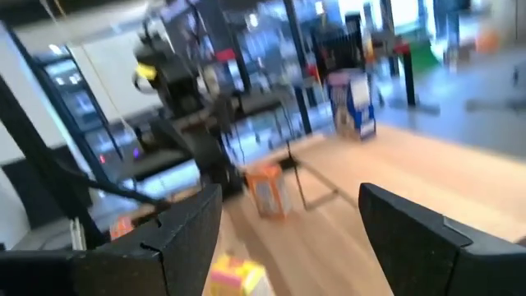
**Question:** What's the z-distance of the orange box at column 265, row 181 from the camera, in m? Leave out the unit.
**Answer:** 0.573

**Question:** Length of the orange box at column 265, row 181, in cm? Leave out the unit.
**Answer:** 12.7

